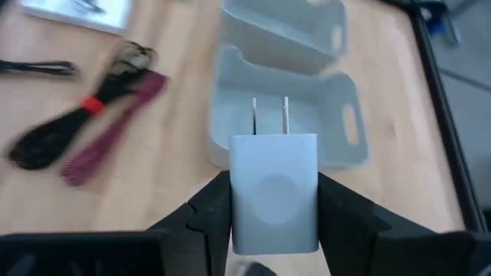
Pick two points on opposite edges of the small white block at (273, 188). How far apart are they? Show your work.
True size ≈ 4.2 cm
Edges: (273, 134), (274, 254)
Size in pixels = sqrt((274 - 273)^2 + (254 - 134)^2) = 120 px
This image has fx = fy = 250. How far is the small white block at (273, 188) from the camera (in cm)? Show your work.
Distance = focal length * true size / size in pixels = 250 * 4.2 / 120 = 8.8 cm
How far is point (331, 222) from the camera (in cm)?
8.0
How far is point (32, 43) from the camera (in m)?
0.300
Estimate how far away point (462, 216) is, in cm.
40.4
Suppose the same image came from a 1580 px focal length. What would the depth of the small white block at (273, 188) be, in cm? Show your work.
Distance = focal length * true size / size in pixels = 1580 * 4.2 / 120 = 55.3 cm
